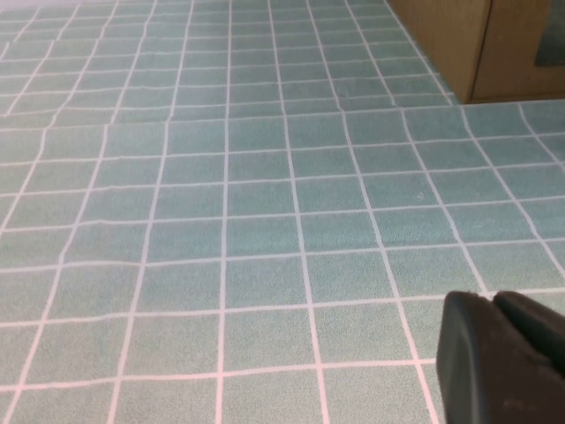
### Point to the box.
(477, 45)

